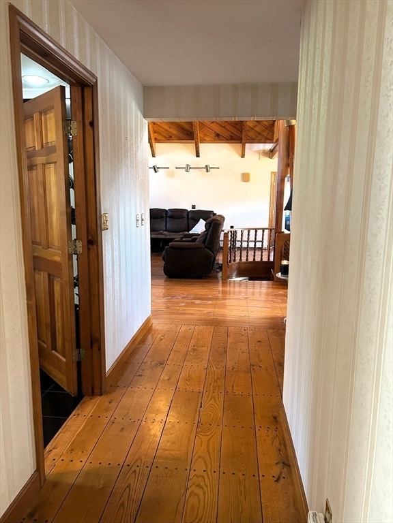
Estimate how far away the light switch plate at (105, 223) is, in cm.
245.5
